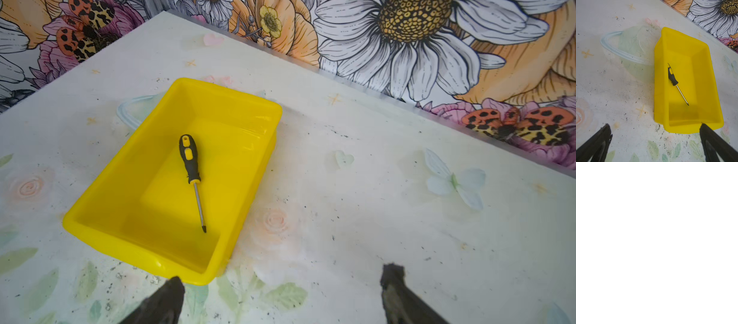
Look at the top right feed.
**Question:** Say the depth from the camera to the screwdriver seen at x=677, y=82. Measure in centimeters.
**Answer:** Seen from the camera, the screwdriver seen at x=677, y=82 lies at a depth of 29.5 centimeters.

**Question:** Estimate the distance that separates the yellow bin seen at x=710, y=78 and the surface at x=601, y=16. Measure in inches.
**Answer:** Taking depth into account, the yellow bin seen at x=710, y=78 and the surface at x=601, y=16 are 14.8 inches apart.

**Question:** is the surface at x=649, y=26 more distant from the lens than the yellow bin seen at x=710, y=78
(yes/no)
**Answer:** yes

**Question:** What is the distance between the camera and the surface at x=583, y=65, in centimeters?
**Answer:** The distance between the lens and the surface at x=583, y=65 is 21.1 centimeters.

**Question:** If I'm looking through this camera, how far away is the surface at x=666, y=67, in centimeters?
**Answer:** The surface at x=666, y=67 is at a depth of 21.6 centimeters.

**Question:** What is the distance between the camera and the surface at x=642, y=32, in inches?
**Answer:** Along the camera's viewing axis, the surface at x=642, y=32 is 12.2 inches out.

